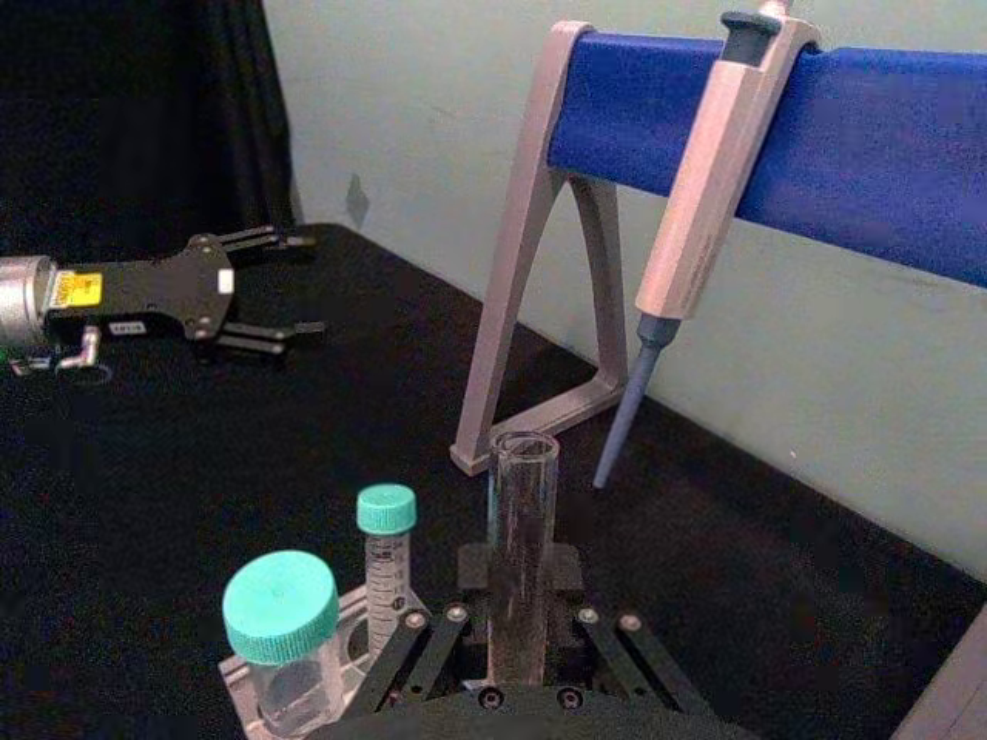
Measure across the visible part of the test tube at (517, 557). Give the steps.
Physical span ≈ 1.4 cm
Opposite edges: (490, 557), (549, 559)
Span in the image = √((549 - 490)² + (559 - 557)²) = 59 px
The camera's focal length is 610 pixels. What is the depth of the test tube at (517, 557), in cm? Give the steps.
Distance from the camera = focal length × physical span / span in the image = 610 × 1.4 / 59 = 14.5 cm
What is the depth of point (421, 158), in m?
0.66
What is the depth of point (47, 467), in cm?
42.3
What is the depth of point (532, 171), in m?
0.34
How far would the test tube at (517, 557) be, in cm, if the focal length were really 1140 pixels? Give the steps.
Distance from the camera = focal length × physical span / span in the image = 1140 × 1.4 / 59 = 27.1 cm
